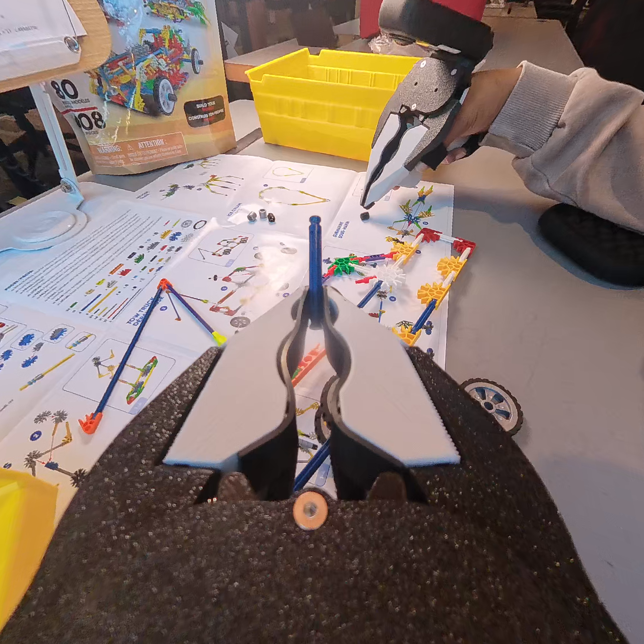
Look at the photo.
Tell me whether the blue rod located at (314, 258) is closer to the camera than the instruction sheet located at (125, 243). yes
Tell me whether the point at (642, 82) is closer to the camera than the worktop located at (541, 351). no
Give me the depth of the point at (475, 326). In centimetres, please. 27.3 cm
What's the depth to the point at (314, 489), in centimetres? 17.1 cm
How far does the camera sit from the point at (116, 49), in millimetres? 380 mm
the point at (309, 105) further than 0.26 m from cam yes
